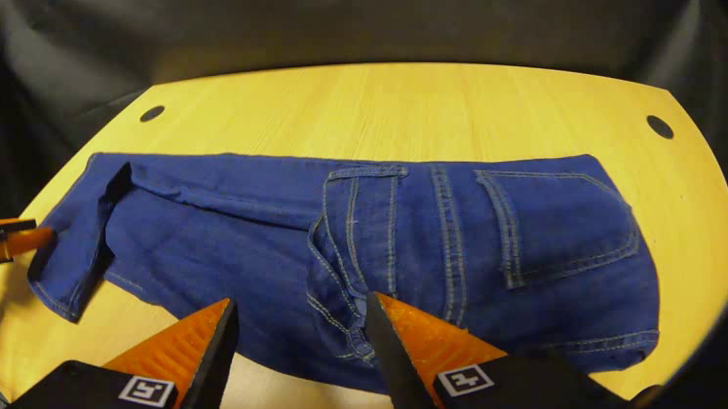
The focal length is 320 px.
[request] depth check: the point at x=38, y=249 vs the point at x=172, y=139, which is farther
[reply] the point at x=172, y=139
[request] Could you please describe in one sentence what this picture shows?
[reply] A blue denim garment with visible stitching and a pocket lies on a light wooden table in front of a dark backdrop, with orange and black gripper fingers in the foreground and another orange-tipped tool at the left edge.
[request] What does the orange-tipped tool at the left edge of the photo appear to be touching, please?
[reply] The edge of the blue denim garment
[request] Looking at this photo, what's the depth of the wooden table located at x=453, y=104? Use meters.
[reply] about 0.375 m
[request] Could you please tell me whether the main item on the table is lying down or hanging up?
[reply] Lying down, with some folds
